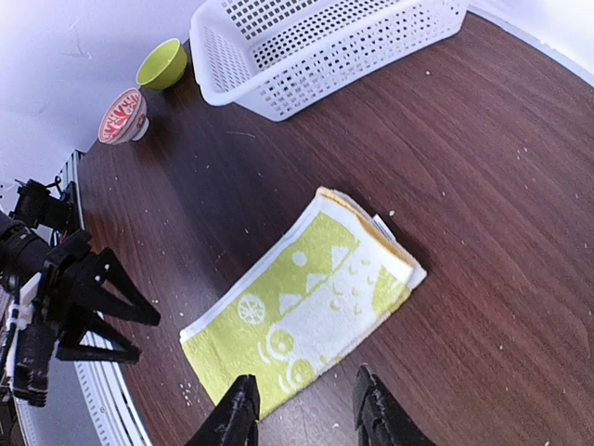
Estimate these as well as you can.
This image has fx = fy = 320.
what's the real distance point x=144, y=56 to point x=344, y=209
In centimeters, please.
64.0 centimeters
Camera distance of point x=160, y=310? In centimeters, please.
36.8 centimeters
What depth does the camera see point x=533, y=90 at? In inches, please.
10.3 inches
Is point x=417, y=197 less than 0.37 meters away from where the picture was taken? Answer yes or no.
yes
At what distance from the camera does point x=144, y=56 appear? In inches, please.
23.9 inches
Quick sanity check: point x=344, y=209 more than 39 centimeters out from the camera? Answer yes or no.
no
